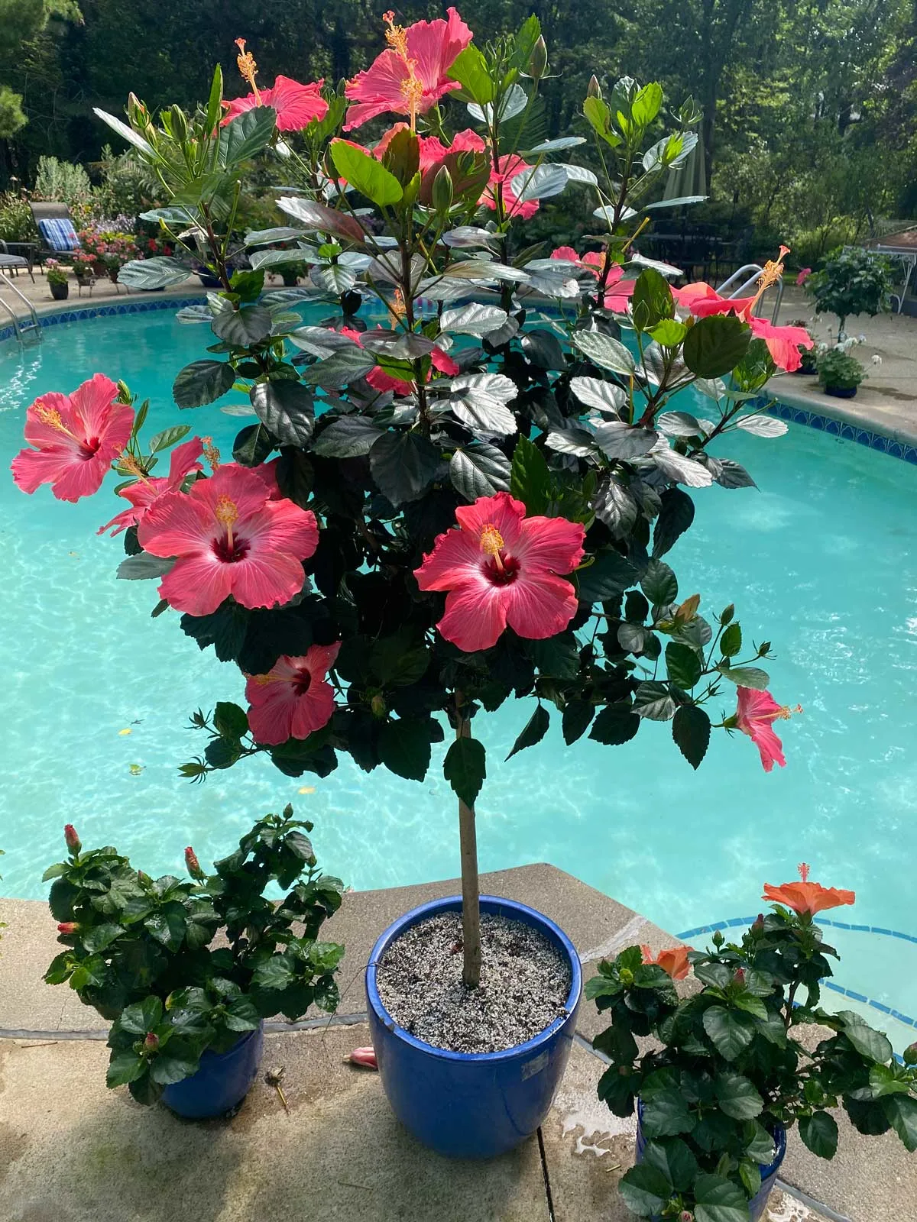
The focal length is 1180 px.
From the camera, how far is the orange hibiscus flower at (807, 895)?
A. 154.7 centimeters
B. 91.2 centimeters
A
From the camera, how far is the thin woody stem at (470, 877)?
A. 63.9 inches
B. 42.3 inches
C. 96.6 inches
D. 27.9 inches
A
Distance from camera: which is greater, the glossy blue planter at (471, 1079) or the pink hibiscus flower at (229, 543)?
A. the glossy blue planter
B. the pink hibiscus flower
A
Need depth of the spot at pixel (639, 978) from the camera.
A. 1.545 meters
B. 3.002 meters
A
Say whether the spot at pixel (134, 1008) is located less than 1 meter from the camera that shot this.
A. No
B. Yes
A
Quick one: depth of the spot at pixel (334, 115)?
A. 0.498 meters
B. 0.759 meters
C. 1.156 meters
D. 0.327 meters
C
